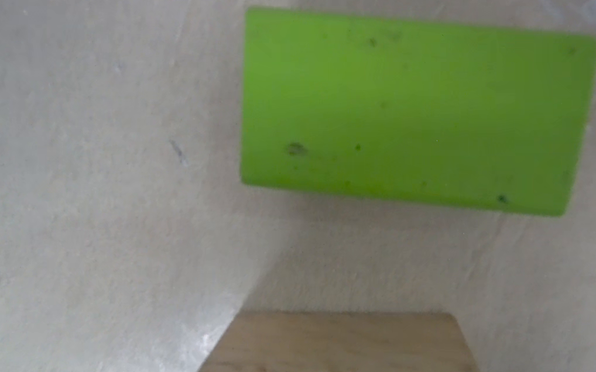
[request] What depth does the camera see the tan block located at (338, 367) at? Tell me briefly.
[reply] Looks like 3.2 inches.
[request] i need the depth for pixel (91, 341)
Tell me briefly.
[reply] That's 4.7 inches.
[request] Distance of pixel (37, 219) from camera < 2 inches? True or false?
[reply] False
